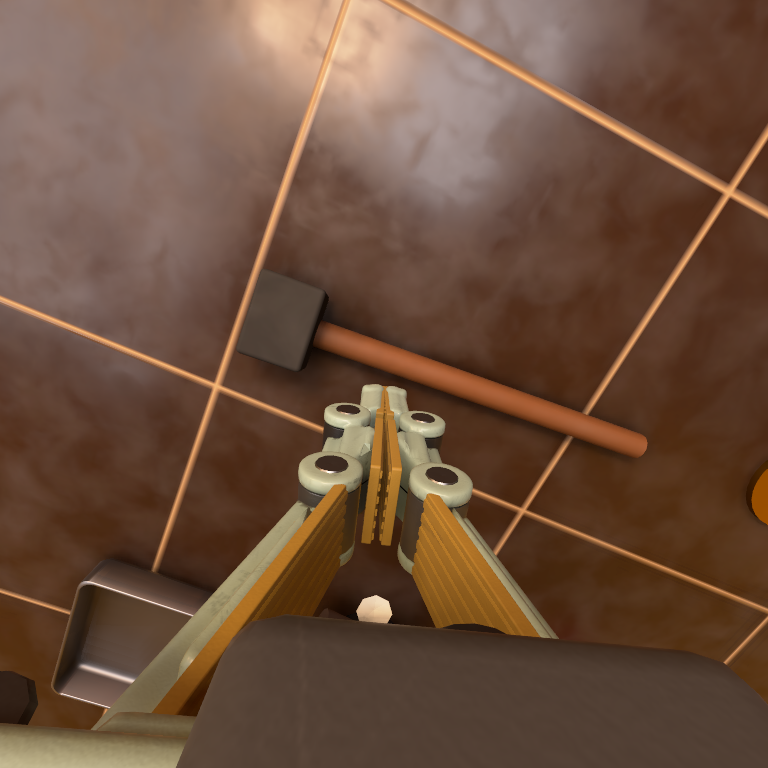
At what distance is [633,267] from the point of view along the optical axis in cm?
25.2

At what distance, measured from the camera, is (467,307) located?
0.260 metres

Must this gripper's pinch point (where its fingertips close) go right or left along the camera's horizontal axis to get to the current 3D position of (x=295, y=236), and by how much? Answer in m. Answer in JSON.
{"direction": "left", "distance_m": 0.055}

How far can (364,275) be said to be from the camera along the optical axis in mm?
253

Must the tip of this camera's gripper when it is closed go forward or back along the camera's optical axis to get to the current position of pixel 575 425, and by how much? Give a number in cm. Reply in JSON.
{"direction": "forward", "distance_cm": 6.2}

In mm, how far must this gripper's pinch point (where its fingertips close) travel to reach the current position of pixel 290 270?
123

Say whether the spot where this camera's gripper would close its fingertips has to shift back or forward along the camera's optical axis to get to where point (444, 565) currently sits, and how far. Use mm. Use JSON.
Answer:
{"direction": "back", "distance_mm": 97}

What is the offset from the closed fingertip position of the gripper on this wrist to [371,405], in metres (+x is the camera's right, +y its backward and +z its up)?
(-0.005, 0.019, 0.012)

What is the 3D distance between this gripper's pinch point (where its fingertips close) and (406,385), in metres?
0.077

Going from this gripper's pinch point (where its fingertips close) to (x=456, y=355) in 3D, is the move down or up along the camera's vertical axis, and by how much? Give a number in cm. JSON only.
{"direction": "up", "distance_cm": 4.2}

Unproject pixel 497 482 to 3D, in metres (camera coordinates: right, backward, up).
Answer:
(0.087, -0.299, -0.076)

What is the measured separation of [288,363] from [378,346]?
0.192 ft

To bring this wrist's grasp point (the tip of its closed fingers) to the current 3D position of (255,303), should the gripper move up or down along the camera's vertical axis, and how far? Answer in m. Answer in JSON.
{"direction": "up", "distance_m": 0.069}

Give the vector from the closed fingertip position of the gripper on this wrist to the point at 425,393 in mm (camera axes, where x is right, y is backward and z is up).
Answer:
(31, -73, 16)

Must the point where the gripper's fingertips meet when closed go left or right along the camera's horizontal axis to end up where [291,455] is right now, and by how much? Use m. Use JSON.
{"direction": "left", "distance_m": 0.068}

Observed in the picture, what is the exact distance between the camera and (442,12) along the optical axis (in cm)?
21.2

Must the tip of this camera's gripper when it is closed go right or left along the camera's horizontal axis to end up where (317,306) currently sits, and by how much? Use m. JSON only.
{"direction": "left", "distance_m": 0.038}

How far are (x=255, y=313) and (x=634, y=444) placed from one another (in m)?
0.266

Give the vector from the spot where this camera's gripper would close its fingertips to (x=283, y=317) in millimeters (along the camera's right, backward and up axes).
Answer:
(-57, -23, 61)
